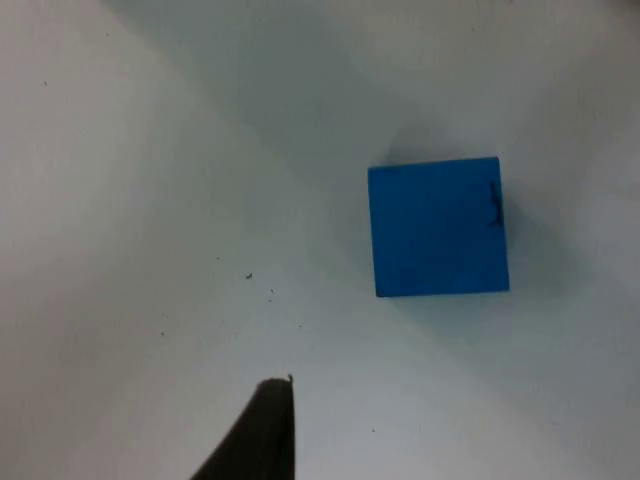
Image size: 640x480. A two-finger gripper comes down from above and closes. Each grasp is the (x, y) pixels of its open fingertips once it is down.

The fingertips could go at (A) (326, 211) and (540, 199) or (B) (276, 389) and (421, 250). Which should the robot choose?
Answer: A

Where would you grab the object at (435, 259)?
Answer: [[347, 240], [520, 230]]

